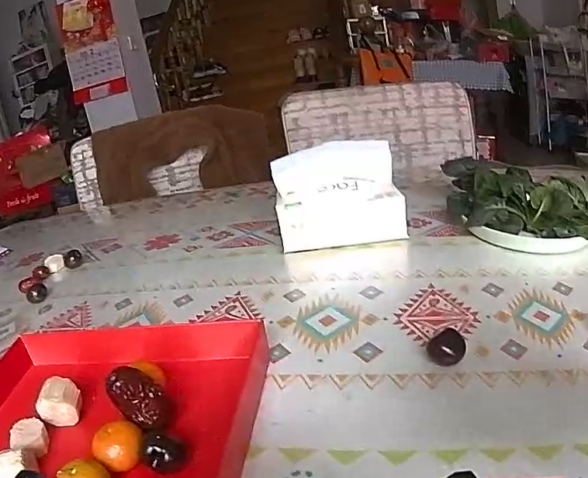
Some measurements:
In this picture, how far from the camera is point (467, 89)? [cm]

273.3

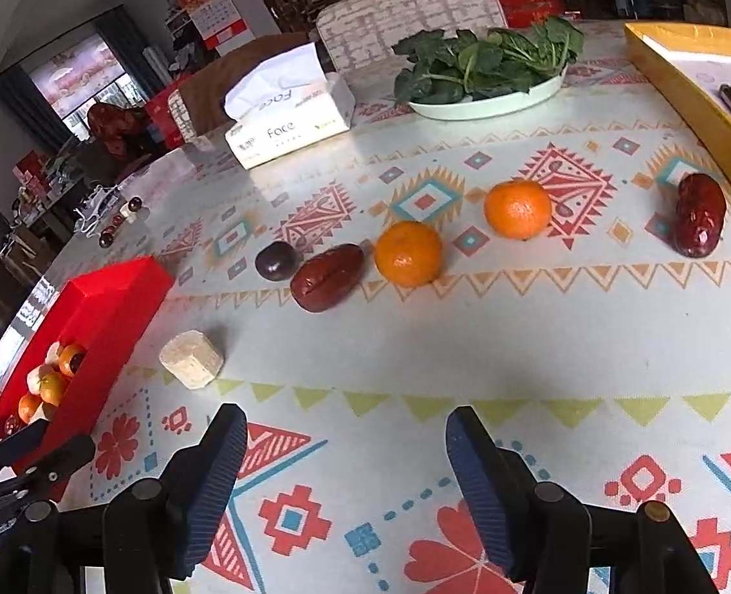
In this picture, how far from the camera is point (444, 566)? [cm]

11.4

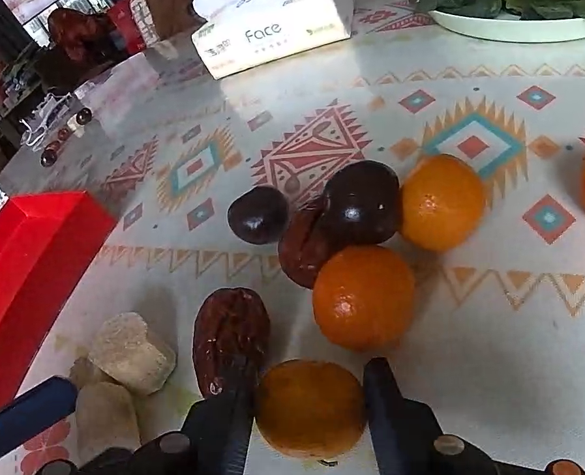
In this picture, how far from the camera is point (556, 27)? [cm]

18.8

